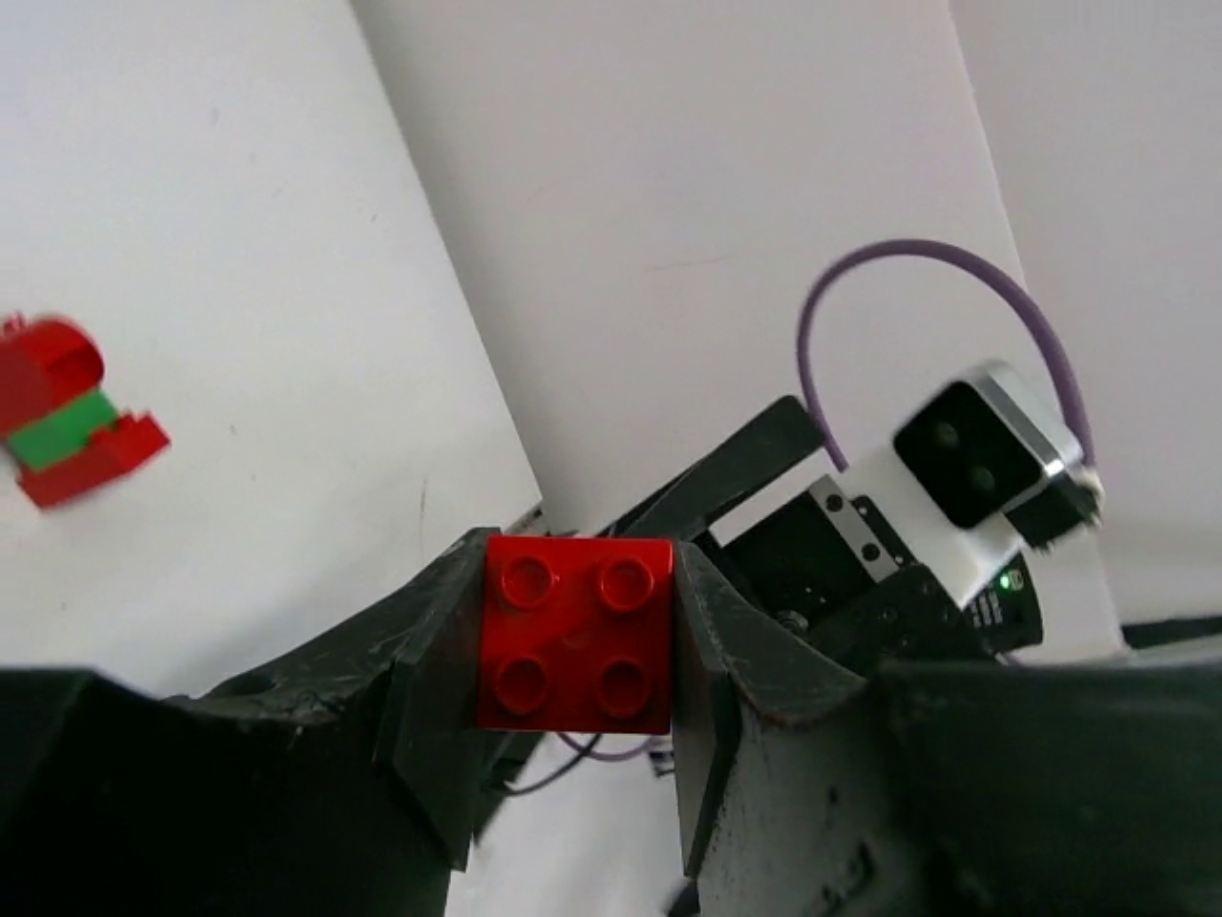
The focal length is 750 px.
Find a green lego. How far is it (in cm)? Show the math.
Position in the image: (48, 440)
Edges: (53, 412), (75, 453)
Span in pixels = √((75 − 53)² + (453 − 412)²) = 47 px
Physical span ≈ 2.0 cm
Distance from the camera = focal length × physical span / span in pixels = 750 × 2.0 / 47 = 31.9 cm
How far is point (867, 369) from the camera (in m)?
0.783
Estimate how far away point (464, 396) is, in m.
0.782
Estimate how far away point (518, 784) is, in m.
0.665
